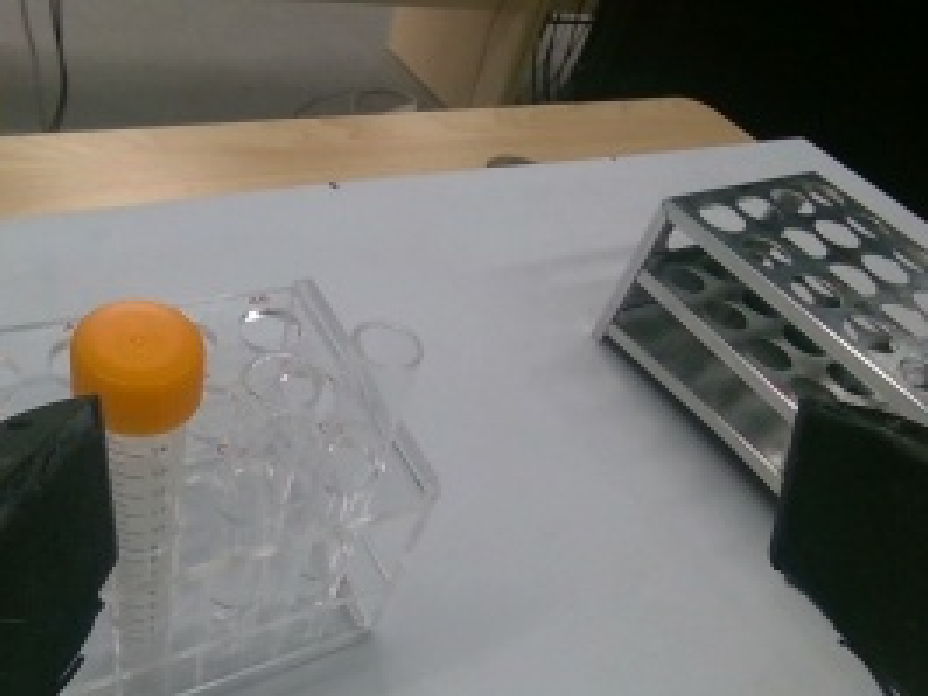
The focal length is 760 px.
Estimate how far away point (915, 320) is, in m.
0.270
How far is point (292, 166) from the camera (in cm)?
43.1
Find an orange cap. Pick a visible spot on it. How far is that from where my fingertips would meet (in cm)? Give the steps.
Where the fingertips would meet: at (431, 433), depth ≈ 11.2 cm
Orange cap: at (134, 341), depth ≈ 11.9 cm
Forward = object depth − fingertip depth = 11.9 − 11.2 = 0.7 cm
Right of the fingertips ≈ -4.6 cm
Down from the fingertips ≈ -1.4 cm
Total distance = √(forward² + right² + down²) = √(0.7² + (-4.6)² + (-1.4)²) = 4.9 cm
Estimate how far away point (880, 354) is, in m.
0.249
